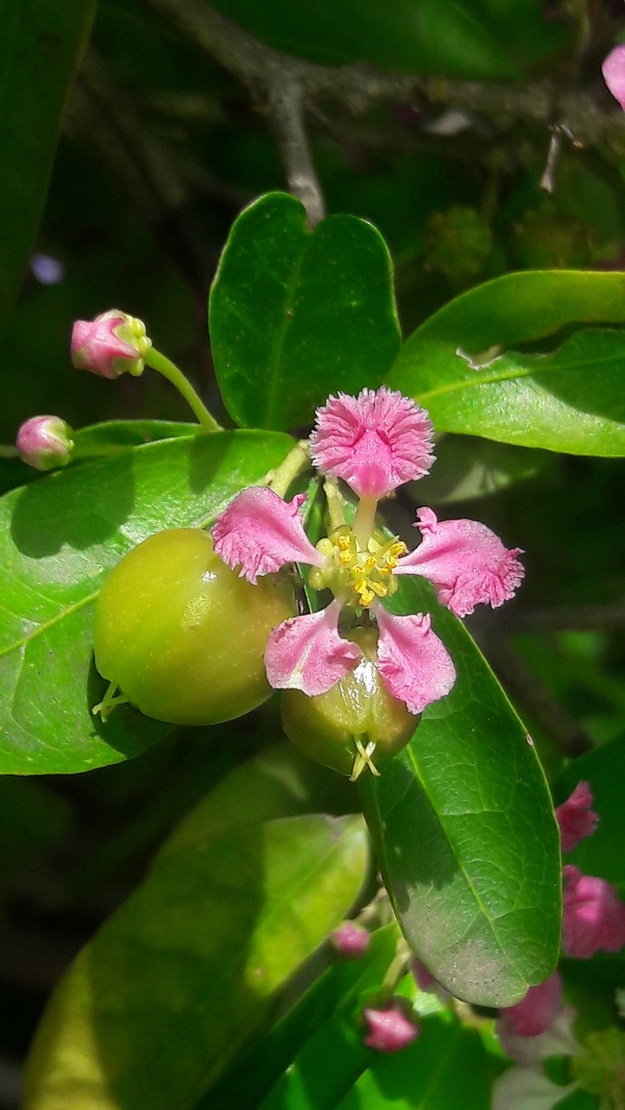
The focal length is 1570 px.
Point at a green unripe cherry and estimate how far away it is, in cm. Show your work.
Position in the image: (186, 630)
Edge pixels: (133, 551), (241, 714)
Size in the image = sqrt((241 - 133)^2 + (714 - 551)^2) = 196 px
True size: about 1.2 cm
Distance from the camera = focal length * true size / size in the image = 1570 * 1.2 / 196 = 9.6 cm
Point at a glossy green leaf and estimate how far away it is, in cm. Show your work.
Position in the image: (470, 832)
Edge pixels: (423, 583), (493, 1002)
Size in the image = sqrt((493 - 423)^2 + (1002 - 583)^2) = 425 px
True size: about 2.8 cm
Distance from the camera = focal length * true size / size in the image = 1570 * 2.8 / 425 = 10.3 cm
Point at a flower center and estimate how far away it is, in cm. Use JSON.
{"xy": [358, 566], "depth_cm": 9.9}
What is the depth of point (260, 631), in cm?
9.6
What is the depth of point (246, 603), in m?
0.096
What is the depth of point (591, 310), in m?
0.102
